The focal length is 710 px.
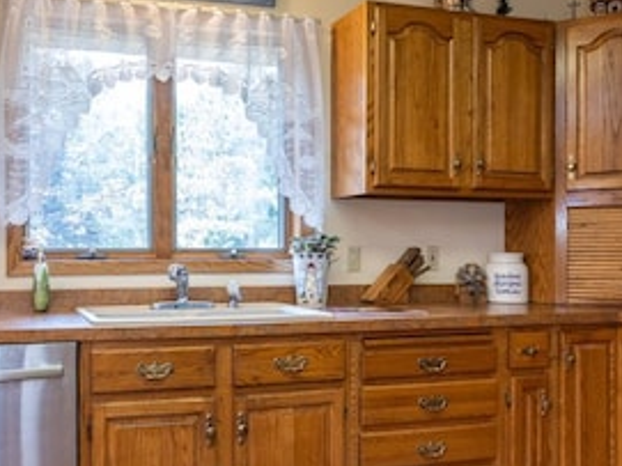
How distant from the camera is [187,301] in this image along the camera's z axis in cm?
272

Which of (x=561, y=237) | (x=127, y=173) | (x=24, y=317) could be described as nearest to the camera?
(x=24, y=317)

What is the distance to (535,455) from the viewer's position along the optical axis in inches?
111

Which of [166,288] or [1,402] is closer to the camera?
[1,402]

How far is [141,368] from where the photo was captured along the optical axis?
217 cm

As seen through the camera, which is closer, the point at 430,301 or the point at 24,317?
the point at 24,317

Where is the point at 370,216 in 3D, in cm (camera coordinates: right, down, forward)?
(25, -7, 327)

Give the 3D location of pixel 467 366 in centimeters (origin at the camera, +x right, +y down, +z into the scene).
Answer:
(55, 49, 270)

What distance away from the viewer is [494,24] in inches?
125

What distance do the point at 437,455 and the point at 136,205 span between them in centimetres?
149

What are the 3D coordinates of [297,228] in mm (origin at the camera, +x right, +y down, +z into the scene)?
(-73, -17, 3115)

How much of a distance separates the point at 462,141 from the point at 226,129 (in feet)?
3.20

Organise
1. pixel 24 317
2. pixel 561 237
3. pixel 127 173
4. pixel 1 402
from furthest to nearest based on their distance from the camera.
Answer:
pixel 561 237 > pixel 127 173 > pixel 24 317 > pixel 1 402

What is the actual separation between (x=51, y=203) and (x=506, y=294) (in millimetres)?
2029

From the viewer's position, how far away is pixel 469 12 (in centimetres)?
313

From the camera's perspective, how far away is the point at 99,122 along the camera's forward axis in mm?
2760

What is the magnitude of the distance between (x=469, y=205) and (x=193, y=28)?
5.00 feet

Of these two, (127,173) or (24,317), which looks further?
(127,173)

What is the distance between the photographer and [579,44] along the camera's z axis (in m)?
3.26

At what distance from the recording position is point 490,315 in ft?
9.06

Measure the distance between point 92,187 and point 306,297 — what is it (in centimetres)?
98

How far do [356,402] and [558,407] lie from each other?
86 centimetres

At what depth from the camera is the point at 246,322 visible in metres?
2.35
